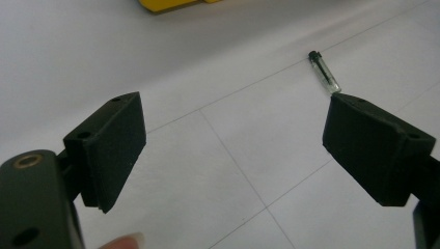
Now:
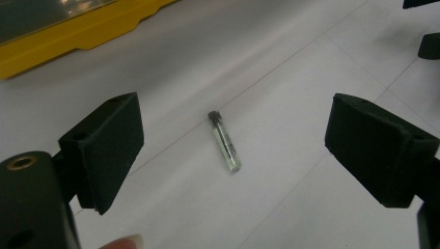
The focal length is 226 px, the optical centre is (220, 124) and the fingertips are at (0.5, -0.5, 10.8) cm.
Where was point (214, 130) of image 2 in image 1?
[314, 66]
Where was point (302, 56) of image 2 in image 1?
[385, 26]
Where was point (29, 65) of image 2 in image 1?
[173, 4]
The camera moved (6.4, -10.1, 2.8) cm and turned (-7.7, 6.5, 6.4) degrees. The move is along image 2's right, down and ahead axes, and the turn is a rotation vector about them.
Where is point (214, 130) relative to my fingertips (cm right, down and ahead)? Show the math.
Match in image 1: (314, 66)
Lens distortion: small
Without the rotation = (314, 66) rotated by (7.7, -6.5, -6.4) degrees = (280, 26)
Parallax in y = 26 - 130 = -104 px
Pixels from centre = 26 - 124 = -98 px
Depth = (focal length * move down - pixels from centre * move ahead) / parallax = (226 * (-10.1) - (-98) * 2.8) / (-104) = (-2282.6 - (-274.4)) / (-104) = -2008.2 / (-104) = 19.3 cm
Right of the camera = (x - centre x) * depth / focal length = (214 - 220) * 19.3 / 226 = -0.5 cm
Down from the camera = (y - centre y) * depth / focal length = (130 - 124) * 19.3 / 226 = 0.5 cm
Offset = (right, down, depth) - fingertips = (-0.5, 0.5, 19.3) - (0.5, -0.5, 10.8) = (-1.0, 1.0, 8.5) cm
Between the fingers? no
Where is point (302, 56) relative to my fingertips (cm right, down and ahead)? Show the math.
Match in image 1: (385, 26)
Lens distortion: small
Without the rotation = (385, 26) rotated by (7.7, -6.5, -6.4) degrees = (346, -21)
Parallax in y = -21 - 56 = -77 px
Pixels from centre = -21 - 124 = -145 px
Depth = (focal length * move down - pixels from centre * move ahead) / parallax = (226 * (-10.1) - (-145) * 2.8) / (-77) = (-2282.6 - (-406)) / (-77) = -1876.6 / (-77) = 24.4 cm
Right of the camera = (x - centre x) * depth / focal length = (302 - 220) * 24.4 / 226 = 8.9 cm
Down from the camera = (y - centre y) * depth / focal length = (56 - 124) * 24.4 / 226 = -7.3 cm
Offset = (right, down, depth) - fingertips = (8.9, -7.3, 24.4) - (0.5, -0.5, 10.8) = (8.4, -6.8, 13.6) cm
Between the fingers? no
